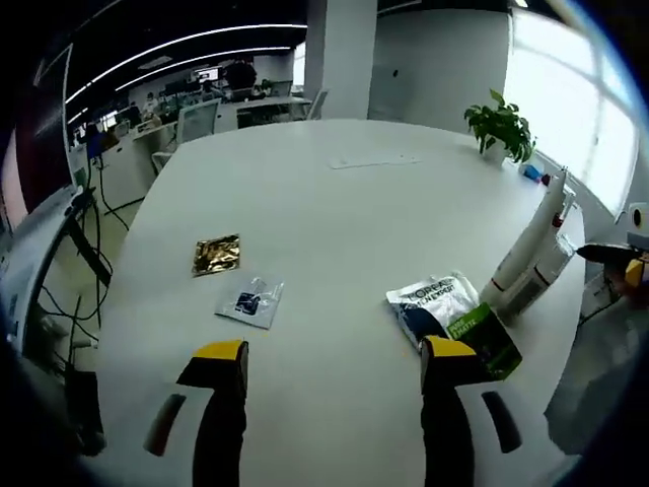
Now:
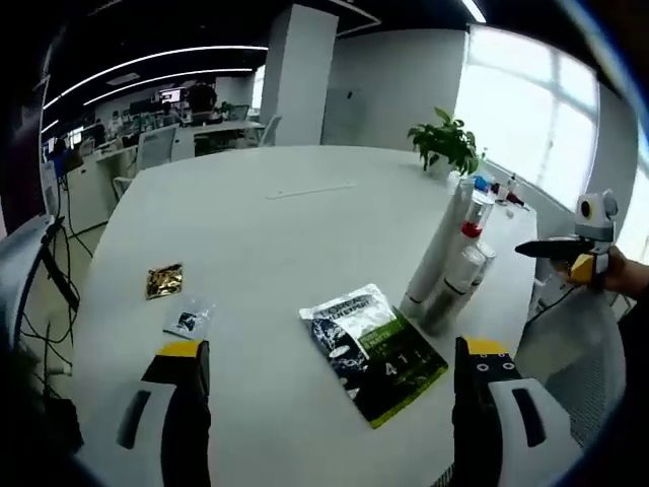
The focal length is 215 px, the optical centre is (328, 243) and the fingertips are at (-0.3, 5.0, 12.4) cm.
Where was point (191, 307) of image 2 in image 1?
[253, 286]
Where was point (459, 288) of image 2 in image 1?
[548, 278]
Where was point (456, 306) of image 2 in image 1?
[535, 298]
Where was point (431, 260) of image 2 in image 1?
[525, 246]
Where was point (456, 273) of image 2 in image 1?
[547, 262]
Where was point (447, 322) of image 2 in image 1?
[523, 313]
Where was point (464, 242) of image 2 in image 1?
[553, 232]
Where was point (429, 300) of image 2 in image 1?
[513, 289]
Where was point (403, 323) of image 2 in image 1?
[486, 311]
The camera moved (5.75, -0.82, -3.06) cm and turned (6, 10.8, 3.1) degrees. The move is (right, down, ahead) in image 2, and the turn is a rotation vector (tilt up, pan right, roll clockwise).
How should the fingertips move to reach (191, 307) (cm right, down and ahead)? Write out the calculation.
Same point in image 1: (253, 286)
Lens distortion: too large to triangulate
Estimated depth ≈ 22.7 cm
Right of the camera ≈ -17.6 cm
Down from the camera ≈ 8.2 cm
From the fingertips = (right, down, depth) - fingertips = (-17.6, 8.2, 22.7) - (-0.3, 5.0, 12.4) = (-17.3, 3.2, 10.3) cm
If I closed now, would that point be between the fingertips? no
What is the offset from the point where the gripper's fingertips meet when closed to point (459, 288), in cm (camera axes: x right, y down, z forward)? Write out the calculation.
Same point in image 1: (548, 278)
Lens distortion: too large to triangulate
Estimated depth ≈ 19.1 cm
Right of the camera ≈ 13.7 cm
Down from the camera ≈ 4.8 cm
From the fingertips = (right, down, depth) - fingertips = (13.7, 4.8, 19.1) - (-0.3, 5.0, 12.4) = (14.0, -0.2, 6.7) cm
If I closed now, would that point be between the fingertips? no
